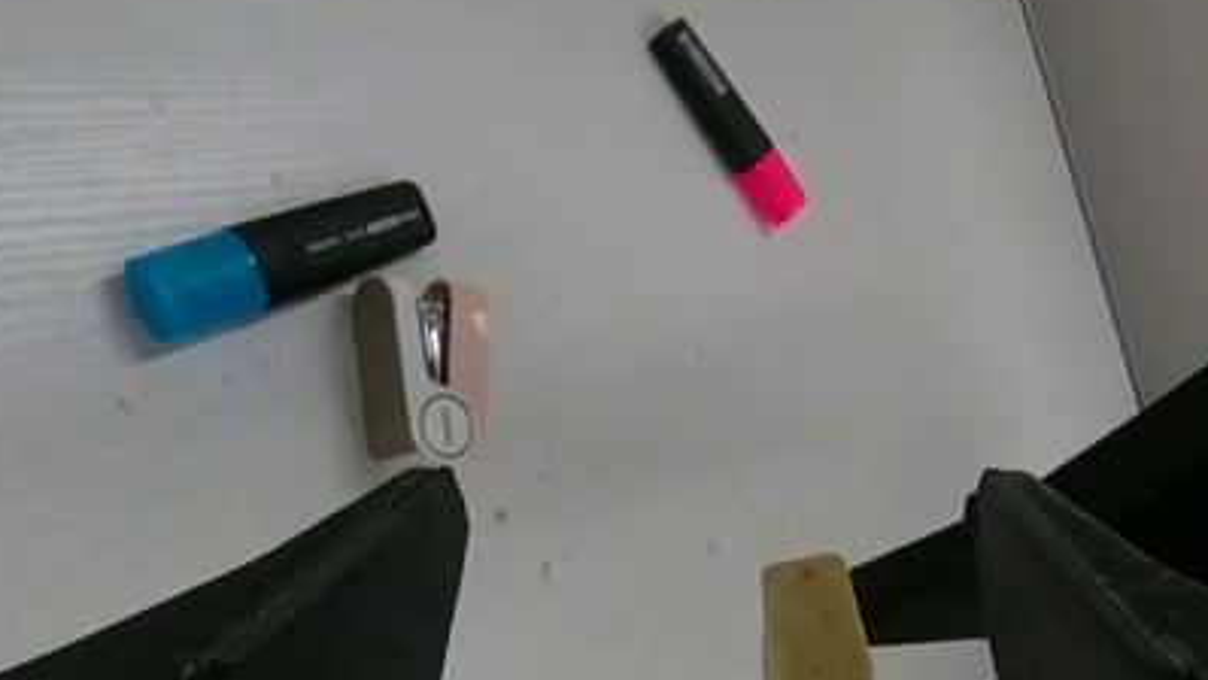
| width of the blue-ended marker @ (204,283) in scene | 2.6 cm |
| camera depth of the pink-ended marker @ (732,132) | 54.4 cm |
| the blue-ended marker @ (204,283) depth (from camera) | 33.8 cm |
